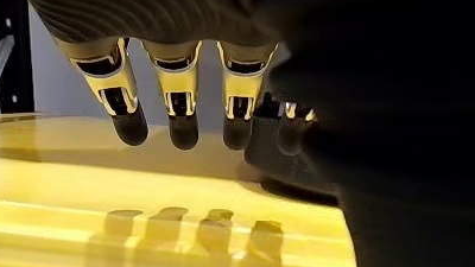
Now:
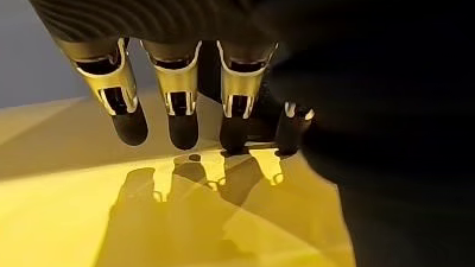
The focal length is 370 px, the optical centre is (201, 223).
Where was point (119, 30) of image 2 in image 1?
on the gripper
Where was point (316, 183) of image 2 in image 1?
hidden
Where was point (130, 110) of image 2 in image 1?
on the gripper
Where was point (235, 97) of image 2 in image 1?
on the gripper
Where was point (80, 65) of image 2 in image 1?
on the gripper
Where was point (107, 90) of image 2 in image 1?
on the gripper
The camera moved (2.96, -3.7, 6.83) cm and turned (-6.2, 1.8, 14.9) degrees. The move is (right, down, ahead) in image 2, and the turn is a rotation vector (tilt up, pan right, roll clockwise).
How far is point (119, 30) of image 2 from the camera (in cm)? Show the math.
Same point in image 1: it moves with the camera, so can't triangulate
Depth by eye ≈ 8.7 cm
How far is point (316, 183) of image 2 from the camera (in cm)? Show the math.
Same point in image 1: hidden, so can't triangulate
Depth by eye ≈ 17.4 cm
